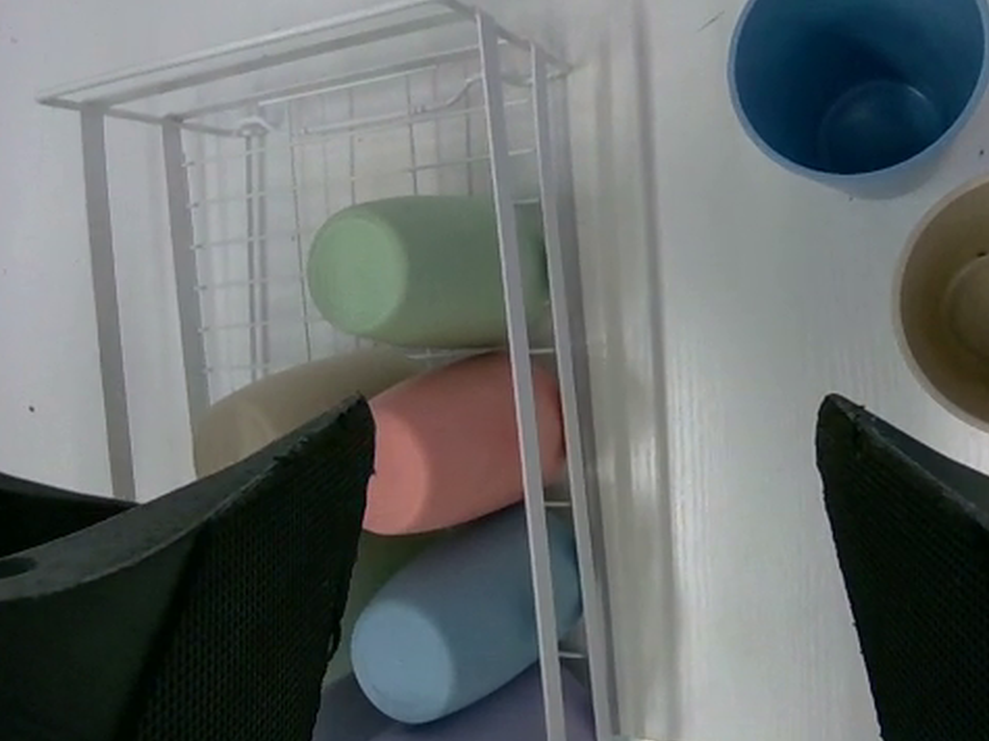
With the blue cup @ (860,50) as the reference, the rack @ (563,317) lies to the left in the picture.
In image terms, the vertical direction the rack @ (563,317) must move to reach the blue cup @ (860,50) is up.
